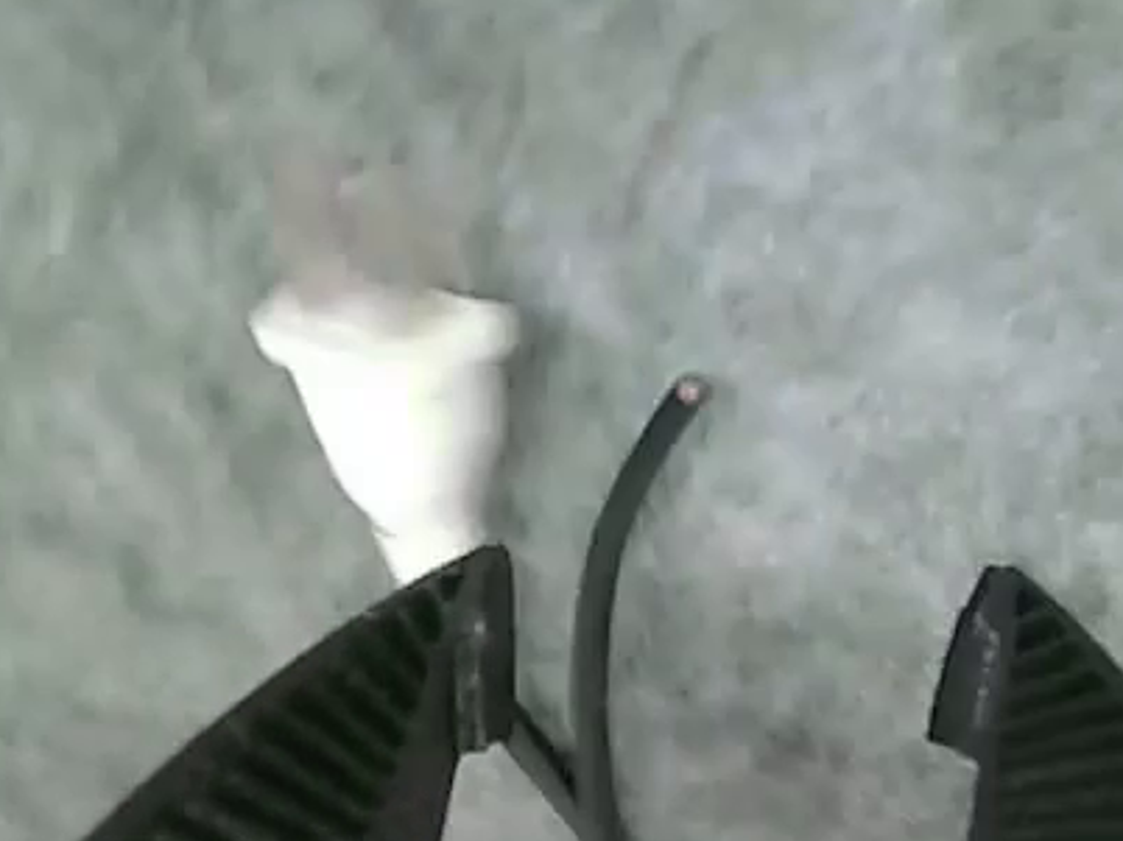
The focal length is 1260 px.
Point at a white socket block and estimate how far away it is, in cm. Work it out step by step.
Position in the image: (398, 373)
Endpoints: (325, 449), (515, 338)
Size in the image = sqrt((515 - 325)^2 + (449 - 338)^2) = 220 px
Physical size: about 2.5 cm
Distance = focal length * physical size / size in the image = 1260 * 2.5 / 220 = 14.3 cm
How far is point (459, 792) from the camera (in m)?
0.166
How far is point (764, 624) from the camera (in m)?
0.143
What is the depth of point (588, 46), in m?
0.116
